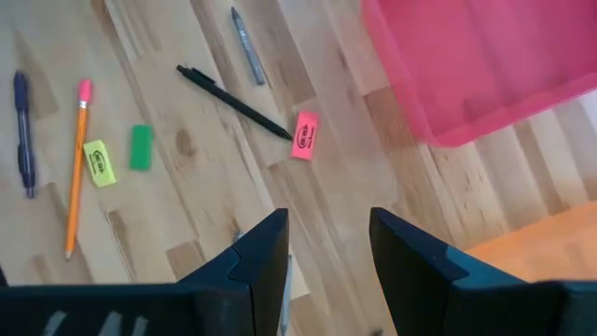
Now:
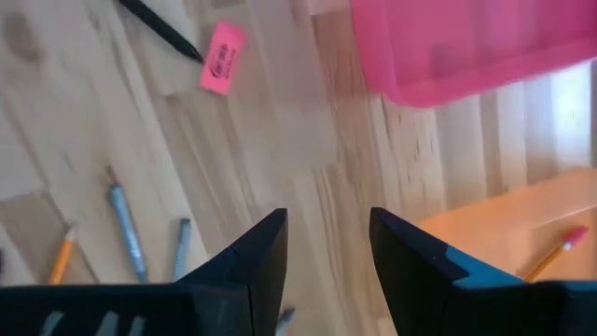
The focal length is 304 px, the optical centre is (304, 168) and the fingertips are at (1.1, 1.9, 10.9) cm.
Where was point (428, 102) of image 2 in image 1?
[461, 141]
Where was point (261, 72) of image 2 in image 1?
[332, 140]
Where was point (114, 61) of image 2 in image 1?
[236, 148]
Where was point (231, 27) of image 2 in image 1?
[308, 113]
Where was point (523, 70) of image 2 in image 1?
[546, 102]
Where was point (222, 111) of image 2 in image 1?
[308, 171]
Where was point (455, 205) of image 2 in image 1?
[518, 225]
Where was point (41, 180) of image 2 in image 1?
[194, 233]
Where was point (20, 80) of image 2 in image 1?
[182, 168]
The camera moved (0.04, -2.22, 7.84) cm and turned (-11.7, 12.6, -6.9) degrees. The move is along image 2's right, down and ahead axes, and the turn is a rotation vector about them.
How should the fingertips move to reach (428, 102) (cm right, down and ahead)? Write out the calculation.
Same point in image 1: (461, 141)
Lens distortion: small
Without the rotation = (461, 141) rotated by (11.7, -12.6, 6.9) degrees = (393, 96)
Shift in x = 393 − 428 = -35 px
Pixels from centre = 393 − 304 = 89 px
Depth = (focal length × move right − pixels from centre × move ahead) ÷ shift = (304 × 0.04 − 89 × 7.84) ÷ (-35) = (12.16 − 697.76) ÷ (-35) = -685.6 ÷ (-35) = 19.6 cm
Right of the camera = (x − centre x) × depth ÷ focal length = (428 − 304) × 19.6 ÷ 304 = 8.0 cm
Down from the camera = (y − centre y) × depth ÷ focal length = (102 − 168) × 19.6 ÷ 304 = -4.3 cm
From the fingertips = (right, down, depth) − fingertips = (8.0, -4.3, 19.6) − (1.1, 1.9, 10.9) = (6.9, -6.2, 8.7) cm
Between the fingers? no
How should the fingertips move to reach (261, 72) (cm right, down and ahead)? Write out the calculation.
Same point in image 1: (332, 140)
Lens distortion: small
Without the rotation = (332, 140) rotated by (11.7, -12.6, 6.9) degrees = (272, 75)
Shift in x = 272 − 261 = 11 px
Pixels from centre = 272 − 304 = -32 px
Depth = (focal length × move right − pixels from centre × move ahead) ÷ shift = (304 × 0.04 − (-32) × 7.84) ÷ 11 = (12.16 − (-250.88)) ÷ 11 = 263.04 ÷ 11 = 23.9 cm
Right of the camera = (x − centre x) × depth ÷ focal length = (261 − 304) × 23.9 ÷ 304 = -3.4 cm
Down from the camera = (y − centre y) × depth ÷ focal length = (72 − 168) × 23.9 ÷ 304 = -7.5 cm
From the fingertips = (right, down, depth) − fingertips = (-3.4, -7.5, 23.9) − (1.1, 1.9, 10.9) = (-4.5, -9.4, 13.0) cm
Between the fingers? no
